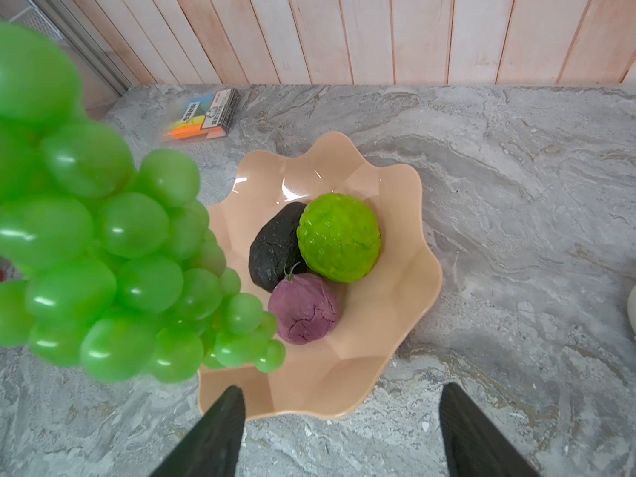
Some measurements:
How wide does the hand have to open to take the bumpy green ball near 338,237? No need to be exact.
7cm.
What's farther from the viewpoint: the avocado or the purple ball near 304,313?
The avocado.
